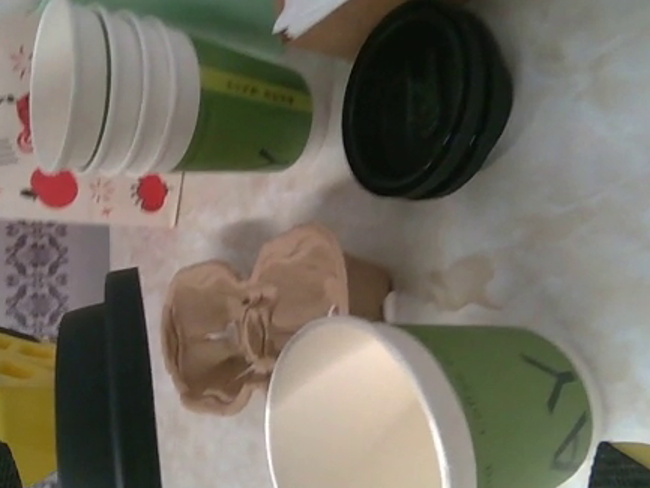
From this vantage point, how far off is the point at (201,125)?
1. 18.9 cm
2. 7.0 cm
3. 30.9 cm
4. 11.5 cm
3.
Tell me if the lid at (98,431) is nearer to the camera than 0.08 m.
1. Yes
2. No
2.
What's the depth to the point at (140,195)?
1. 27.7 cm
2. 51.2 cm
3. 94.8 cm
2.
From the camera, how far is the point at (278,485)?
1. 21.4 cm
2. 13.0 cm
1.
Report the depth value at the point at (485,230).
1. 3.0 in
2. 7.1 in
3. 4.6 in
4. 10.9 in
4.
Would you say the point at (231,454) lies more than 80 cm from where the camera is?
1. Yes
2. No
2.
